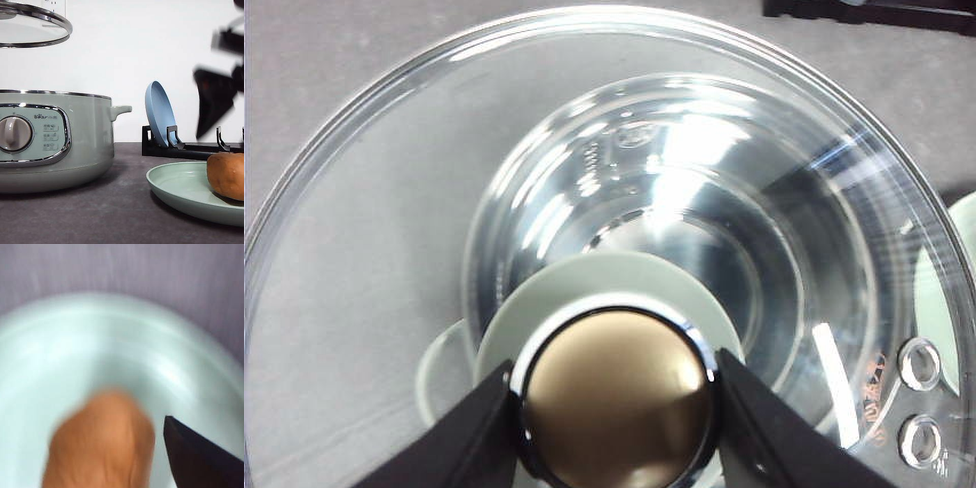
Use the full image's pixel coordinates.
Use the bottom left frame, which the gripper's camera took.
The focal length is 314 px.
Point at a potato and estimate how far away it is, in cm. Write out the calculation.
Location: (100, 458)
Opposite edges: (49, 452), (151, 462)
Size in pixels = √((151 - 49)² + (462 - 452)²) = 102 px
Physical size ≈ 4.6 cm
Depth = focal length × physical size / size in pixels = 314 × 4.6 / 102 = 14.2 cm
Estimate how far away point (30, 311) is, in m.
0.189
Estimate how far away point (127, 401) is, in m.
0.144
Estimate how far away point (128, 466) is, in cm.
13.1
